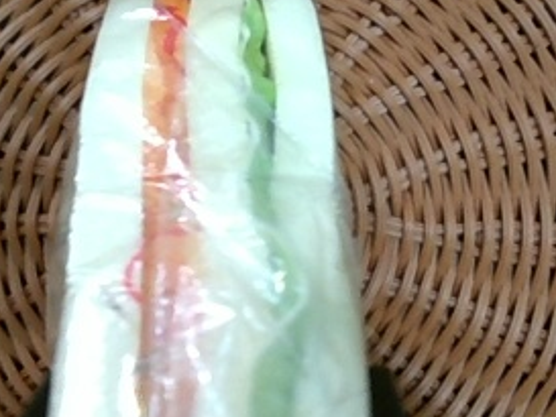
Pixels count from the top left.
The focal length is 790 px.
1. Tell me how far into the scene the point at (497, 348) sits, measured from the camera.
20.8 cm.
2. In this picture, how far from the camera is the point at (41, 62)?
20.5 cm.
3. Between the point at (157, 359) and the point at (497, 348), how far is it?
10.6 cm.
